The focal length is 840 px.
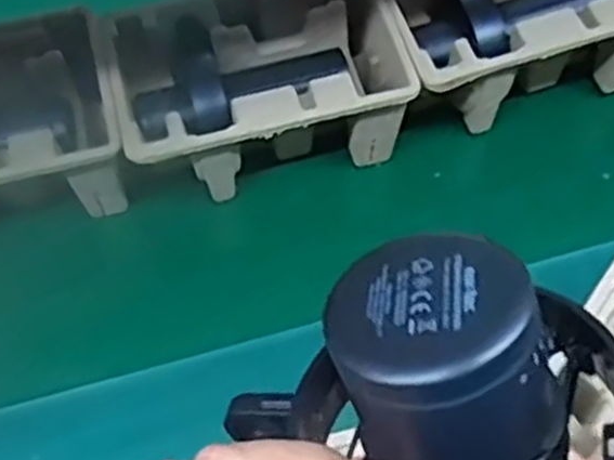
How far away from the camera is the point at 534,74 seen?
2.474 feet

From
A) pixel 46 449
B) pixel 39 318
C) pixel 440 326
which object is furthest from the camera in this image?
pixel 39 318

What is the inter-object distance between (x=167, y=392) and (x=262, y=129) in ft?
0.745

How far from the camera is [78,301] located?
72.4 centimetres

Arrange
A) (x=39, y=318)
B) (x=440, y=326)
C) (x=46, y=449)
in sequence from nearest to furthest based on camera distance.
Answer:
(x=440, y=326), (x=46, y=449), (x=39, y=318)

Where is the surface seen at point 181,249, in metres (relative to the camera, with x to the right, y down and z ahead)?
(-0.112, 0.017, 0.749)

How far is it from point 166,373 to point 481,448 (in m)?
0.479

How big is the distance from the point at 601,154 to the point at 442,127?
14.9 cm

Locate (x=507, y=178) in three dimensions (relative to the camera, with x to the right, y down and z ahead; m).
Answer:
(0.176, -0.046, 0.748)

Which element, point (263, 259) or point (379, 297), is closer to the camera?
point (379, 297)

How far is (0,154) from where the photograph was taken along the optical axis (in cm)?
60.9

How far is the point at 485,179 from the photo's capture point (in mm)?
748

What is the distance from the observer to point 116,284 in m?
0.735

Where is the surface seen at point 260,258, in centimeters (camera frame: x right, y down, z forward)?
(-4.3, 2.6, 76.6)

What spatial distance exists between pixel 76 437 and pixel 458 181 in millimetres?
384

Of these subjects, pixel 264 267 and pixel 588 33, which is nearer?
pixel 588 33

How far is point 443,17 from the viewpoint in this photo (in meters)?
0.727

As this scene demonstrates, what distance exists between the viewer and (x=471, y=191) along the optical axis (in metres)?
0.744

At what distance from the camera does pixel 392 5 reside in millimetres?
673

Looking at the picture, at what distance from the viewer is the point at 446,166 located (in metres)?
0.738

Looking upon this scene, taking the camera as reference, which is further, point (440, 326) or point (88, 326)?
point (88, 326)

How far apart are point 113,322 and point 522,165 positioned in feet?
1.268

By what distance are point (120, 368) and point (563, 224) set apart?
0.414 metres
